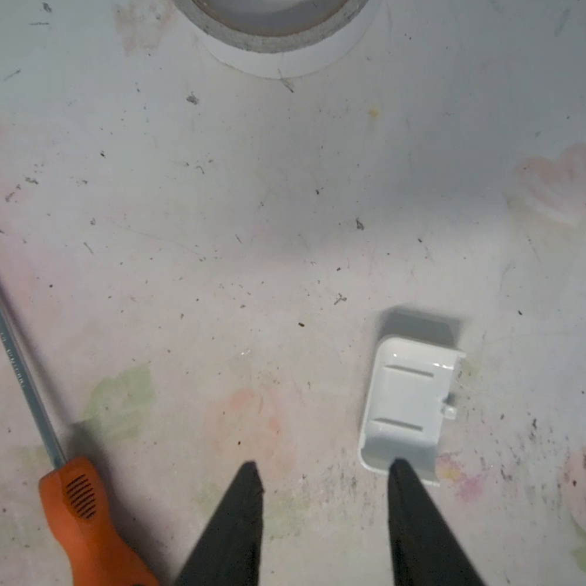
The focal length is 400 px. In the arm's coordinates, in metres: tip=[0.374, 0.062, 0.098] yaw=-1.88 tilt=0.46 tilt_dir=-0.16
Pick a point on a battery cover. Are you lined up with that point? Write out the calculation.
Battery cover: pixel (408, 405)
Spot straight below the gripper: (329, 372)
Gap right in the picture: about 0.036 m
Gap up in the picture: about -0.013 m
Picture right, in the arm's axes = (cos(yaw), sin(yaw)) = (cos(-1.88), sin(-1.88)) = (-0.304, -0.953)
Picture up, in the arm's axes = (-sin(yaw), cos(yaw)) = (0.953, -0.304)
Move = gap right * picture right + gap up * picture up = 0.036 * (-0.304, -0.953) + (-0.013) * (0.953, -0.304) = (-0.023, -0.030) m
Goal = tip + move = (0.374, 0.062) + (-0.023, -0.030) = (0.351, 0.032) m
Distance to move = sqrt((-0.023)^2 + (-0.030)^2) = 0.038 m
Lined up (within 0.02 m)? 0.038 >= 0.02, so no
